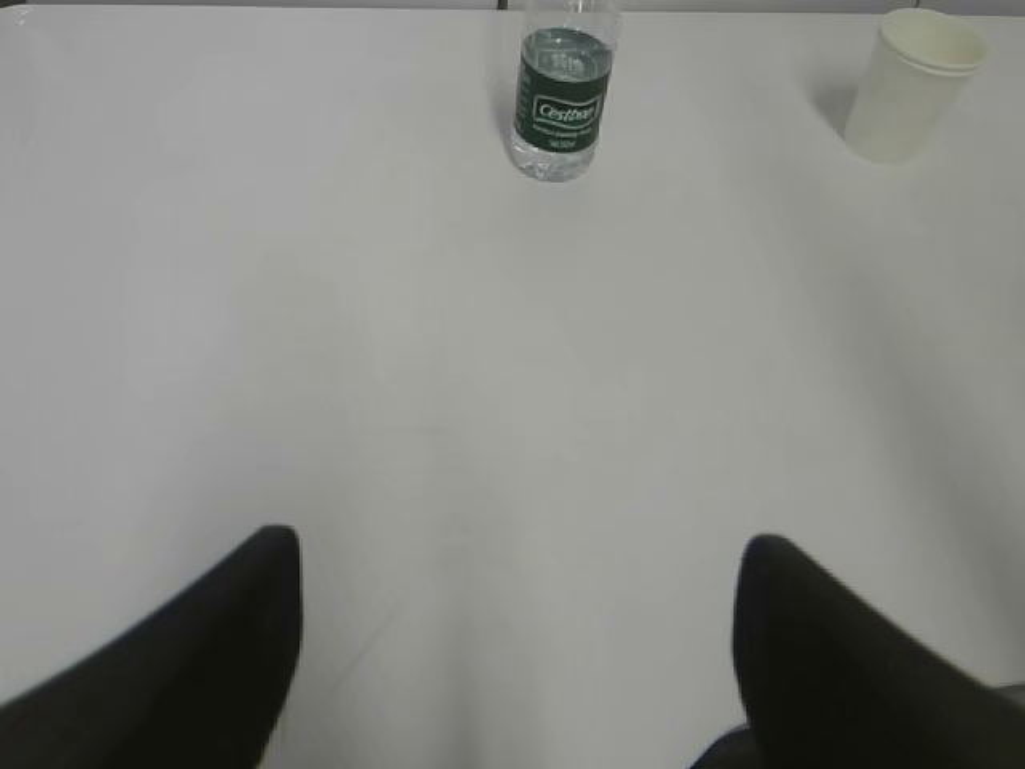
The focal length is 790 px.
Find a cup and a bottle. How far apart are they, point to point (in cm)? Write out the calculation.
Cup: pixel (912, 88), depth: about 54.3 cm
Bottle: pixel (561, 96), depth: about 49.4 cm
Offset in the image plane: about 24.3 cm
Depth offset = 54.3 - 49.4 = 4.9 cm
Straight-line distance = sqrt(offset in the image plane^2 + depth offset^2) = sqrt(24.3^2 + 4.9^2) = 24.8 cm
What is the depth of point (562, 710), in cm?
32.9
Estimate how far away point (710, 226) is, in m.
0.527
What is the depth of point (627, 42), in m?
0.668
